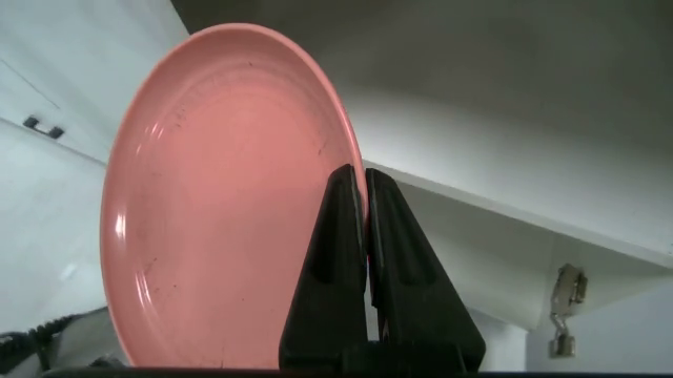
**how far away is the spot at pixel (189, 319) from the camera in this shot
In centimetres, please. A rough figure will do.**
17

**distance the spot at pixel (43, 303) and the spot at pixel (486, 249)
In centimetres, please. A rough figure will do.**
92

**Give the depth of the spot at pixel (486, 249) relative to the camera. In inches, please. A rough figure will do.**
21

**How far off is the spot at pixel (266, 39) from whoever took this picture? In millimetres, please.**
137

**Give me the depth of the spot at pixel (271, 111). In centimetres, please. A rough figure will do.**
15

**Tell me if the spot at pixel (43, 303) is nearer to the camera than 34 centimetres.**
nope

